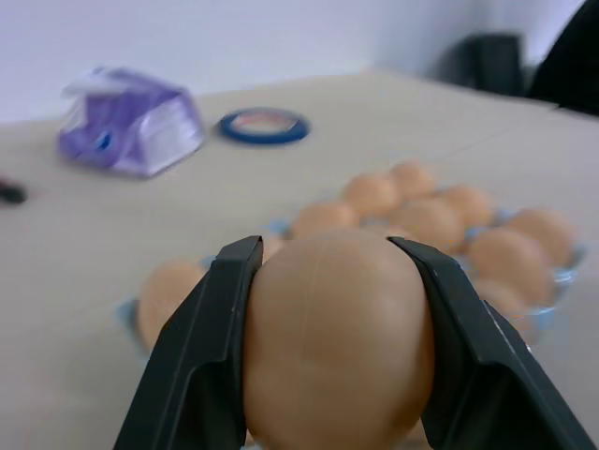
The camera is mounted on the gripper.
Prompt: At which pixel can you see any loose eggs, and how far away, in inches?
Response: (338,342), 2.5 inches

